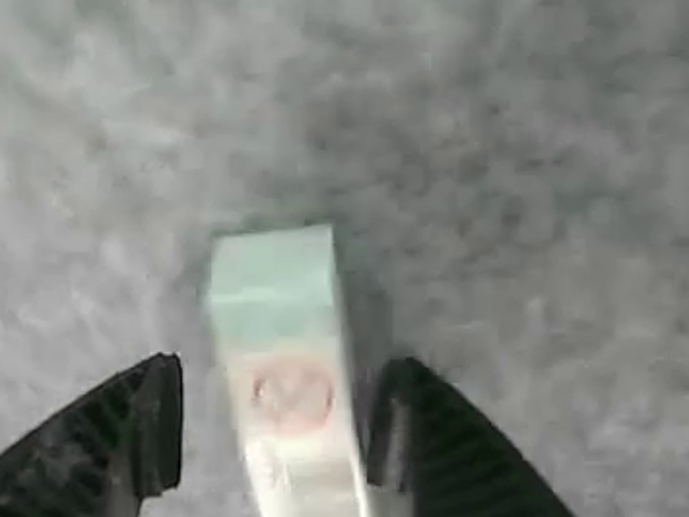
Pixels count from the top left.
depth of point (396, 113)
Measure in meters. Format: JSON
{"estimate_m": 0.117}
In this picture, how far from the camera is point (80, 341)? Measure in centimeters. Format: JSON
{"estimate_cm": 12.9}
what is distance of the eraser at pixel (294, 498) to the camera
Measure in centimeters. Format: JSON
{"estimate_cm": 12.6}
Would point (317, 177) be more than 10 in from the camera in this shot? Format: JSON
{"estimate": false}
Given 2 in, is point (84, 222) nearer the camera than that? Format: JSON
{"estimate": false}
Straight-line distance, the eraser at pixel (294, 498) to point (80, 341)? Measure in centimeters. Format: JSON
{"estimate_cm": 3.9}
